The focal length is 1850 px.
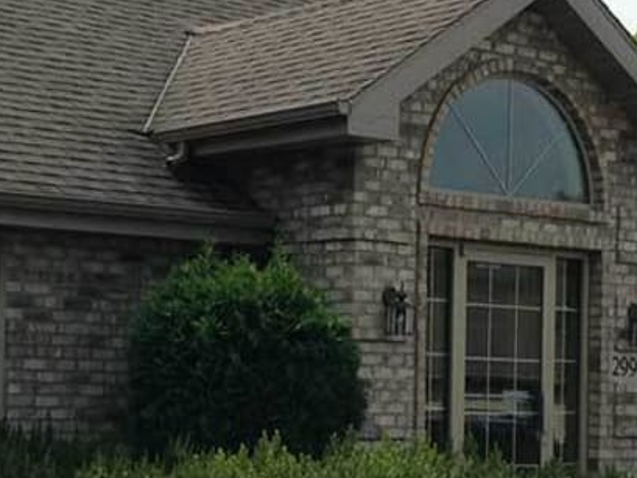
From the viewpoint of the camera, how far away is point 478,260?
14.9m

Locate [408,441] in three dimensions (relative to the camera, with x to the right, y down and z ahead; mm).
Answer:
(687, 1541, 14049)

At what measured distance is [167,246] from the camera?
14.4 m

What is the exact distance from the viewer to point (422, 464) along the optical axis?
11535 mm

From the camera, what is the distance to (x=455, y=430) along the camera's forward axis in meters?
14.6

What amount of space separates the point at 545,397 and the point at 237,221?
3.06 meters

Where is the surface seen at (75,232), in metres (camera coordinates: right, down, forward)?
(-1.82, -0.05, 13.78)

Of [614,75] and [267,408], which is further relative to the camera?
[614,75]

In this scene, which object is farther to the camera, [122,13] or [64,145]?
[122,13]

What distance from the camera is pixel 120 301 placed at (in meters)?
14.1

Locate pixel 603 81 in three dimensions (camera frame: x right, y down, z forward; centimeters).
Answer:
(237, -130, 1545)

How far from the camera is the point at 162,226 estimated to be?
1403cm

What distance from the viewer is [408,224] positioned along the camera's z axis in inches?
555

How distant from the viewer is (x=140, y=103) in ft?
51.2

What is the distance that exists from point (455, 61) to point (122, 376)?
355cm

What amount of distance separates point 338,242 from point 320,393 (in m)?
1.46

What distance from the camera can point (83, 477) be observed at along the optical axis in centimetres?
1119

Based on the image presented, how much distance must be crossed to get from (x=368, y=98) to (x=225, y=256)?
205cm

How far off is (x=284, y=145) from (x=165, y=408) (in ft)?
7.85

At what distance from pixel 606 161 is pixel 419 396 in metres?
2.73
